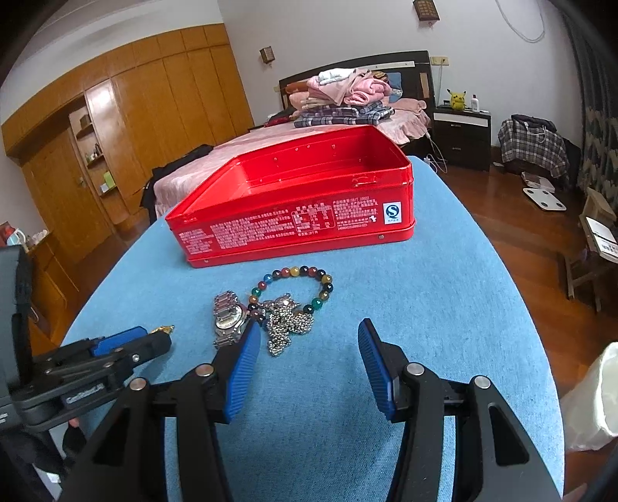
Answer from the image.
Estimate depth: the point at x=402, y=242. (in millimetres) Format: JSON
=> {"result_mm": 199}
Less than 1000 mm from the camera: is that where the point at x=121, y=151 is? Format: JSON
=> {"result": false}
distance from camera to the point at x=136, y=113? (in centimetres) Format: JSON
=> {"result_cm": 192.9}
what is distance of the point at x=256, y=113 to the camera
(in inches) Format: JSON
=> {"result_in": 122.1}
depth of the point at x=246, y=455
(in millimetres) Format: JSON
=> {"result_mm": 94}
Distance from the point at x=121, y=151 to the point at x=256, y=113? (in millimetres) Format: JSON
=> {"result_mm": 2086}
